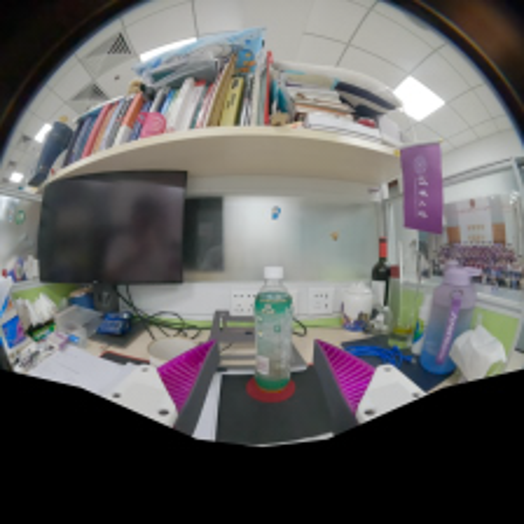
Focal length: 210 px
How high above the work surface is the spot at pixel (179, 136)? about 473 mm
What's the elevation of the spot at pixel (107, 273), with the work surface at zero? about 178 mm
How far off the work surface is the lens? about 242 mm
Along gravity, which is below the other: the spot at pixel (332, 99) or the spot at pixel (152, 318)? the spot at pixel (152, 318)
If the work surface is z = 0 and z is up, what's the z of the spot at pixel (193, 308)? about 65 mm
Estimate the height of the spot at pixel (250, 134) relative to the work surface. about 467 mm
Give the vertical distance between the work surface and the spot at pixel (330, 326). about 0 mm
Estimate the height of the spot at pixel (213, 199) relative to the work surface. about 389 mm
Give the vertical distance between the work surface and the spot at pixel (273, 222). about 321 mm
